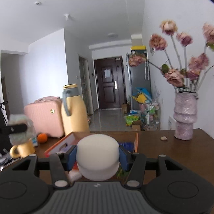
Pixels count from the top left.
<question>what is distance of the yellow mug at (22, 149) to the camera
No need to be exact. Say it as you would aloud.</question>
<answer>Eighteen inches</answer>
<question>From the camera, how far is the pink case at (43, 115)? No need to be exact. Say it as you would aloud.</question>
<answer>Twenty-seven inches</answer>
<question>depth of the round white sponge at (97, 158)
No need to be exact. Say it as you would aloud.</question>
<answer>Five inches</answer>
<question>How far does the flower vase at (184, 117) lie from the point of view of this shot? No need to be exact. Say it as you would aloud.</question>
<answer>Twenty inches</answer>
<question>The brown table at (171, 148) nearer to the lens than the point at (10, 103)? True or false?</question>
<answer>True</answer>
<question>Now determine: the point at (12, 105) or the yellow jug at (74, 112), which is farther from the camera?</question>
<answer>The point at (12, 105)</answer>
<question>whats closer to the camera the point at (105, 28) or the point at (178, 41)</question>
<answer>The point at (178, 41)</answer>
<question>Which is nearest the camera out of the point at (167, 26) and the point at (145, 161)?</question>
<answer>The point at (145, 161)</answer>
